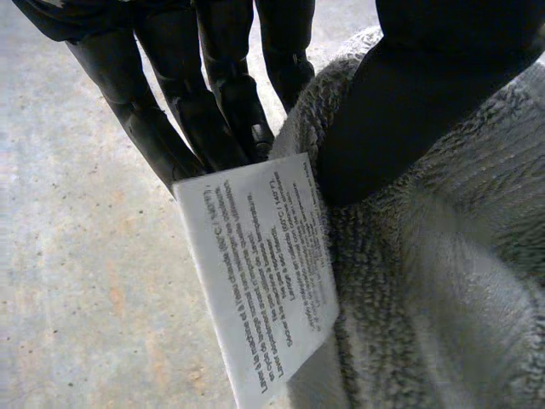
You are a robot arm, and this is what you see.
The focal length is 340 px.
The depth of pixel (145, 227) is 67.3cm.
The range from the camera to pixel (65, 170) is 70.4cm.
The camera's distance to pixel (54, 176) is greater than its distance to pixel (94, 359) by 12.5cm.
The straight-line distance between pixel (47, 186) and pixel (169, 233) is 27.6cm.
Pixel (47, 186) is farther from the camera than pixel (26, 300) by 9.0cm.
